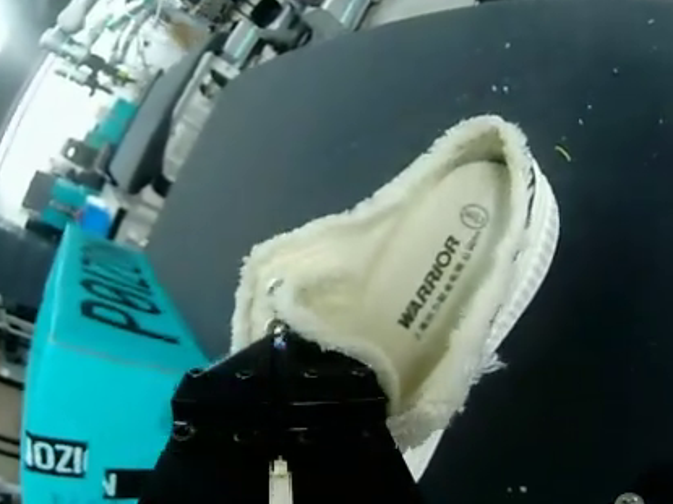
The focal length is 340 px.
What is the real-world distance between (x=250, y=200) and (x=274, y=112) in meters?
0.13

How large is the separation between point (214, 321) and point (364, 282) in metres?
0.23

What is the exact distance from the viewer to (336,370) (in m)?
0.09

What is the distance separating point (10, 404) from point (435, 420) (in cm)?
423.0

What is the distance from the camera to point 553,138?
0.541 feet

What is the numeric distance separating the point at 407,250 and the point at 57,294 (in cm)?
29.6

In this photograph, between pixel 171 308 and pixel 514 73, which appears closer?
pixel 514 73

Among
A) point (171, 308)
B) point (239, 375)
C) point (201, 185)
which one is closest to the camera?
point (239, 375)

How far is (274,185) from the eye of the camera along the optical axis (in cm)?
34.3

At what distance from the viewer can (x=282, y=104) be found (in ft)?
1.31

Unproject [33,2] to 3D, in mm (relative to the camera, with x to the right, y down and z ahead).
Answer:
(-3956, -3366, 2272)

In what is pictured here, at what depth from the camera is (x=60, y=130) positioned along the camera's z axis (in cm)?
338.1

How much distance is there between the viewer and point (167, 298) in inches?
16.15

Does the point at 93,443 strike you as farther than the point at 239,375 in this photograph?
Yes

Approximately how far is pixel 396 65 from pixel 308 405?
11.65 inches

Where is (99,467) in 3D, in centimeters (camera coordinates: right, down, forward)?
(-21.0, 21.7, 22.2)

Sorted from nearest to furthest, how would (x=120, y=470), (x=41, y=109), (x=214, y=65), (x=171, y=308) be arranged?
(x=120, y=470), (x=171, y=308), (x=214, y=65), (x=41, y=109)

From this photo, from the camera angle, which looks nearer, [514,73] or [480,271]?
[480,271]

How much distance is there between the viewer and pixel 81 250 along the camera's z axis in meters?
0.38

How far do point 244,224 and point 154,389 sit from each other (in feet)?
0.64

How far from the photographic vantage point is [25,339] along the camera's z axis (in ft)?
8.35

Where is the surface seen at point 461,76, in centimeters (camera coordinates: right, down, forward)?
(10.0, -12.8, 22.5)

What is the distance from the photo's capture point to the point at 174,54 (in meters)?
3.34
